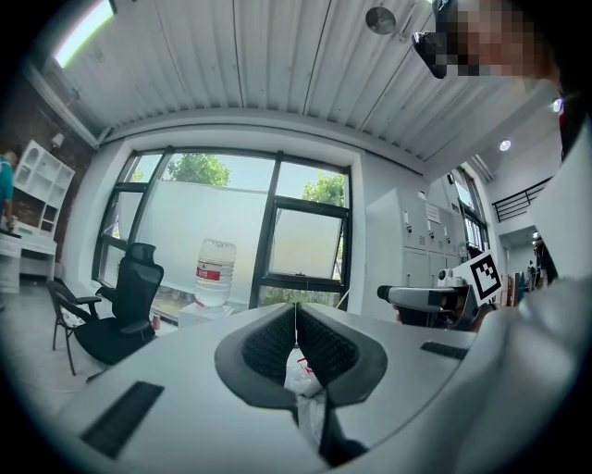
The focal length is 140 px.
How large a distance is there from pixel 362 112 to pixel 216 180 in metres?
2.051

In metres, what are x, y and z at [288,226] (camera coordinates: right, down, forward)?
(-0.099, -0.113, 1.682)

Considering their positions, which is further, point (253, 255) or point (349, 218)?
point (349, 218)

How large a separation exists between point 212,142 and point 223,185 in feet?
2.337

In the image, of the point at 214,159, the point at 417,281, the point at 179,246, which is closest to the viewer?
the point at 417,281

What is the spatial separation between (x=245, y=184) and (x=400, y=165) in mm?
2296

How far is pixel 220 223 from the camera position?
153.0cm

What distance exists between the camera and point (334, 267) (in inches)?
67.47

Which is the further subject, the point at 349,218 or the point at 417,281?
the point at 349,218

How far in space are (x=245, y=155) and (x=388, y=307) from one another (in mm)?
2322

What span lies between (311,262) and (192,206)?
5.402 ft

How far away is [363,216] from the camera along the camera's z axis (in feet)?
4.652

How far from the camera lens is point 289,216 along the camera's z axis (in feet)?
5.583

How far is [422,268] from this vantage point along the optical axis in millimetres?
849

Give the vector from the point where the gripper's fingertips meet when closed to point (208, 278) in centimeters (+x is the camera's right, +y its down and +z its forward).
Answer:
(-55.2, 21.1, 65.8)

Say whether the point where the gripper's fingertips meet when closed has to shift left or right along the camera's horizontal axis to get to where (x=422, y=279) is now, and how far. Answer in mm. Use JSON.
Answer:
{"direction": "right", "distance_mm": 952}

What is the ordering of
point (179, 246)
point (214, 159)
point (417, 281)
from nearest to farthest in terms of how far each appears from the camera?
point (417, 281), point (179, 246), point (214, 159)

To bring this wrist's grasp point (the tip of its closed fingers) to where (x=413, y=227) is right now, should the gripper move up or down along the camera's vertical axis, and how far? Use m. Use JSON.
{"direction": "up", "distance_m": 0.119}

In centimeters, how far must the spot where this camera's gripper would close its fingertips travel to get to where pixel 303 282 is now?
136.5

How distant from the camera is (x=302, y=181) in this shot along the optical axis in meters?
1.803

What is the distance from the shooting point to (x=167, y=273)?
4.356ft

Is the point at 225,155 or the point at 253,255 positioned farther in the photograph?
the point at 225,155

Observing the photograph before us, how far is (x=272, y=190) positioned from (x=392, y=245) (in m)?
1.331

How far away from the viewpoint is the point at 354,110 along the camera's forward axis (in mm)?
1304

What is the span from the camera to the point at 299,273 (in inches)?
64.50

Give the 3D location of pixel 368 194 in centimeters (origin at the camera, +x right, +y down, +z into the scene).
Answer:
(83.6, -47.3, 148.2)

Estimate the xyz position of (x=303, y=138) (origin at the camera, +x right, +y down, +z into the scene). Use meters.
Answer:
(0.093, -1.193, 1.514)
